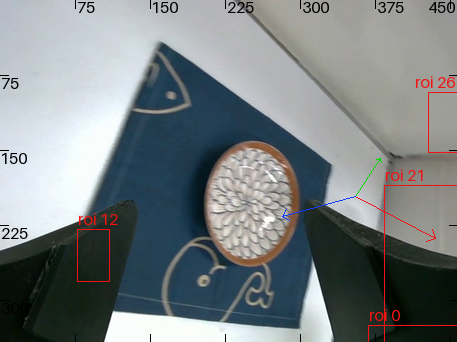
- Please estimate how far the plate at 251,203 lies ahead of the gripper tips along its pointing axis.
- 0.189m more.
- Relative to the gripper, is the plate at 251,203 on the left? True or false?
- False.
